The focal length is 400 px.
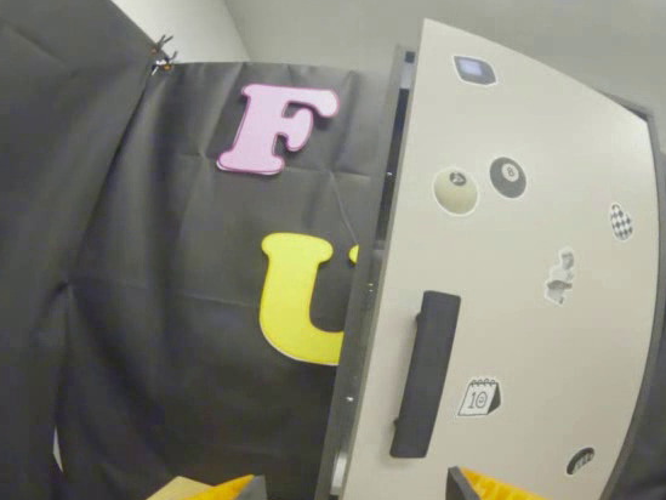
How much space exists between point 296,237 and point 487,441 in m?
0.683

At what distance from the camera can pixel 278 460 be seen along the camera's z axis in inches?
30.10

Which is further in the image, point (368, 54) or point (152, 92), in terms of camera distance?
point (368, 54)

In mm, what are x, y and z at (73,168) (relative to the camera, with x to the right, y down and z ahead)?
(-703, -270, 862)

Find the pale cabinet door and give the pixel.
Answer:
(517, 328)

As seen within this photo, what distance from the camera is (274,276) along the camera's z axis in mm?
893

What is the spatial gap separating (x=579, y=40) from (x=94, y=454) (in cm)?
288.0

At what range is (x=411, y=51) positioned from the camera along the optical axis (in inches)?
19.47

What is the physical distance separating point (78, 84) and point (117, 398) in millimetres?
971

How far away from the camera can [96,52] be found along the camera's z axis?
848 millimetres

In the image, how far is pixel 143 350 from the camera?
0.857 m

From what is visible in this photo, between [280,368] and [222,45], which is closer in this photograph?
[280,368]

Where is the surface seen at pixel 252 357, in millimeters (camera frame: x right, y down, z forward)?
(-184, 272, 833)

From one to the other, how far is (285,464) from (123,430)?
0.452 metres

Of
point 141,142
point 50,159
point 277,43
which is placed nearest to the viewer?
point 50,159

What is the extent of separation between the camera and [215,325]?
2.838 feet

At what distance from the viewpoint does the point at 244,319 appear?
34.14 inches

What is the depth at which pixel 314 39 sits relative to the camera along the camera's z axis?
2.394m
